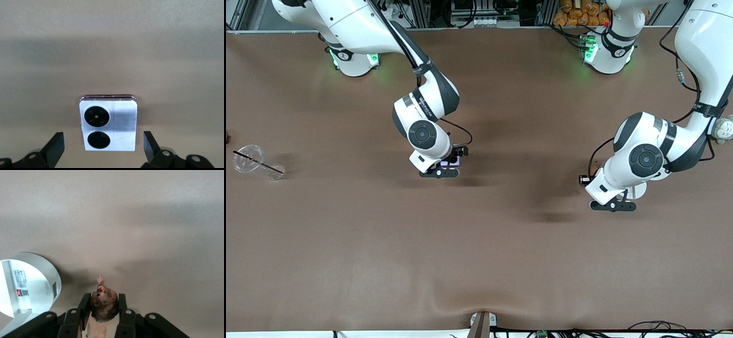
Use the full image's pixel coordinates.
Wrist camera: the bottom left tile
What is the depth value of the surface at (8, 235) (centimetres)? 22.9 cm
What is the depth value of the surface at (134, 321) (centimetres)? 10.5 cm
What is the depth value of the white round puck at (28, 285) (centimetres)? 22.5 cm
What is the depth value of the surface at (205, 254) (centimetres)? 23.0 cm
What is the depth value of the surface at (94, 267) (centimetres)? 24.2 cm
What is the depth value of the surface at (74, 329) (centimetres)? 8.7 cm
